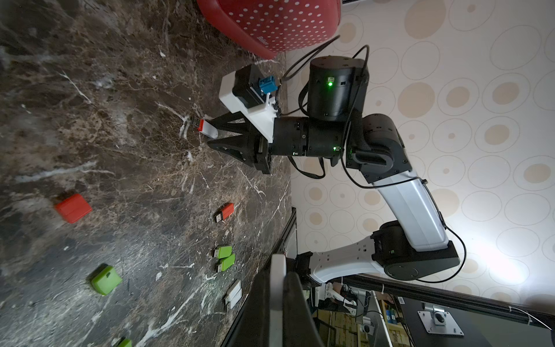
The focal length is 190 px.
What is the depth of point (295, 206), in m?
0.90
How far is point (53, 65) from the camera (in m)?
0.15
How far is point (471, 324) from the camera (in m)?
0.75
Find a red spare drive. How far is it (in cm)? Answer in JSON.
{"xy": [224, 211], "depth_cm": 35.4}
